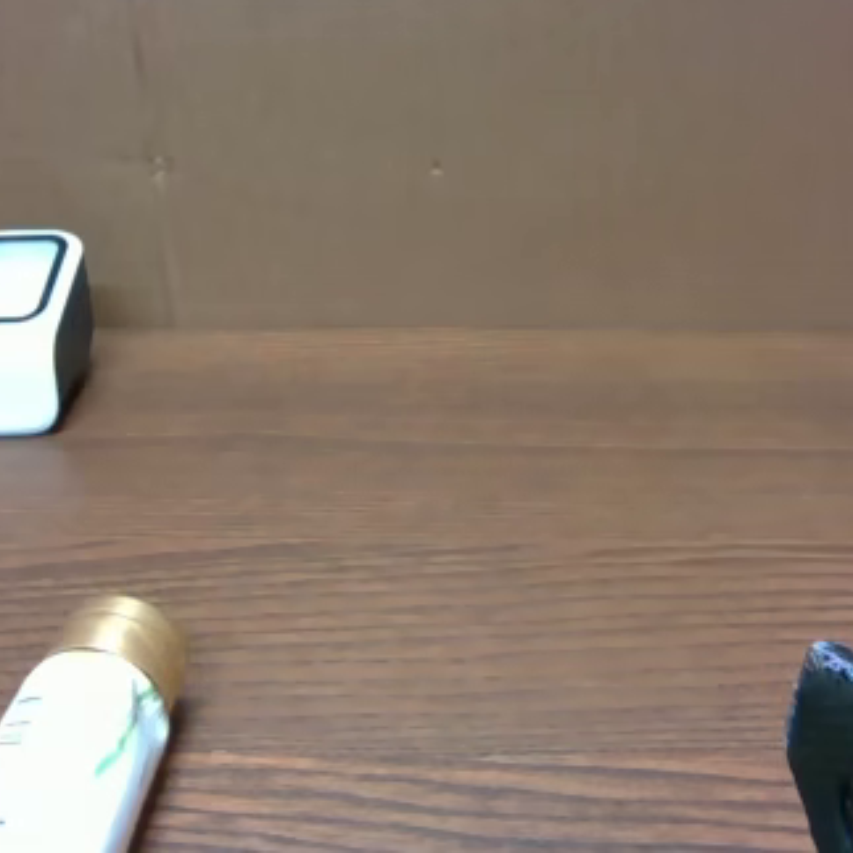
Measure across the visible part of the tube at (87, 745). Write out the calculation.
Real size ≈ 5.0 cm
Edge pixels: (7, 712), (156, 774)
Size in the image = √((156 − 7)² + (774 − 712)²) = 161 px
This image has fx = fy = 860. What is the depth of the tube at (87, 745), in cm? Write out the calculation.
Depth = focal length × real size ÷ size in the image = 860 × 5.0 ÷ 161 = 26.7 cm
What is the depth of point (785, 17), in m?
0.539
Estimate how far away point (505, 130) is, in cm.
57.8
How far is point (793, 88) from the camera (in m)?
0.558
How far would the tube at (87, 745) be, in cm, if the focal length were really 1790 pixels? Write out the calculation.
Depth = focal length × real size ÷ size in the image = 1790 × 5.0 ÷ 161 = 55.6 cm
